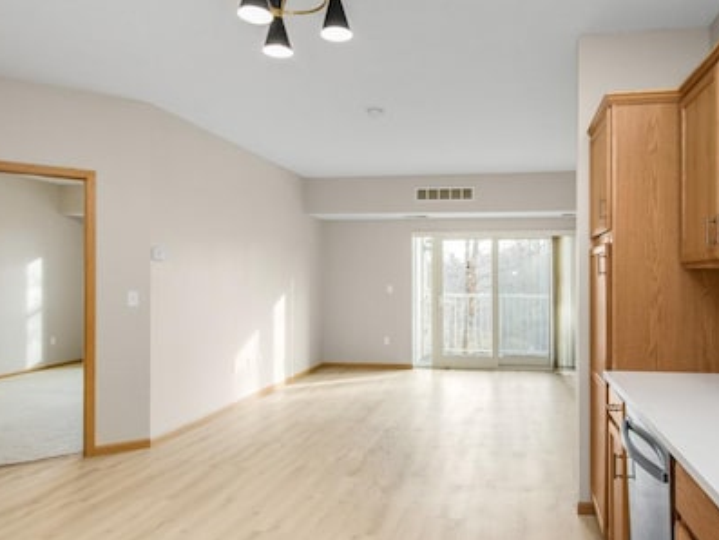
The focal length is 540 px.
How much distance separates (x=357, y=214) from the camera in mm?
7282

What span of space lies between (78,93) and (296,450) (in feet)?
9.84

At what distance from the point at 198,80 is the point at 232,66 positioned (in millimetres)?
396

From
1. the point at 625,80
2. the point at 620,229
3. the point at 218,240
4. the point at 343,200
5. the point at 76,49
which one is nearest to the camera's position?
the point at 620,229

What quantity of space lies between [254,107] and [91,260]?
164cm

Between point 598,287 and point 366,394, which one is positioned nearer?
point 598,287

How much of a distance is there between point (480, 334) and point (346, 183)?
2807 mm

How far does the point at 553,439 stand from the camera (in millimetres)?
4077

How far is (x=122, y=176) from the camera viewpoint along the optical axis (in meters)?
4.31

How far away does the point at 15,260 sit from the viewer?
8268 mm

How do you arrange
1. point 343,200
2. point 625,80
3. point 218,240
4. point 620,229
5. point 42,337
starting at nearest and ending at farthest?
point 620,229 → point 625,80 → point 218,240 → point 343,200 → point 42,337

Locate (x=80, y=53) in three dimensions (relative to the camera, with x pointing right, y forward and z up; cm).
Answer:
(-162, 355, 128)

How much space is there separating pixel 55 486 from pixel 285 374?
10.8 ft

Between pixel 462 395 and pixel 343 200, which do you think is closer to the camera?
pixel 462 395

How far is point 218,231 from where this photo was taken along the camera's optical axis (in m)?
5.29

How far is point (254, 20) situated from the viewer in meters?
2.36

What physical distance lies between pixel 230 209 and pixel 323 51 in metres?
2.52

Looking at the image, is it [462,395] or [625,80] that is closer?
[625,80]

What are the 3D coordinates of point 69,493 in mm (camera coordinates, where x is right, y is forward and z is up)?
(-1697, 3433, -1343)

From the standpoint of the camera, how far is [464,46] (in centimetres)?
311

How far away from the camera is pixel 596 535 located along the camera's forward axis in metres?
2.47

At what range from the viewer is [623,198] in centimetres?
221

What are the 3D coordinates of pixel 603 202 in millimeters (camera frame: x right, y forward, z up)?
(1139, 2364, 318)
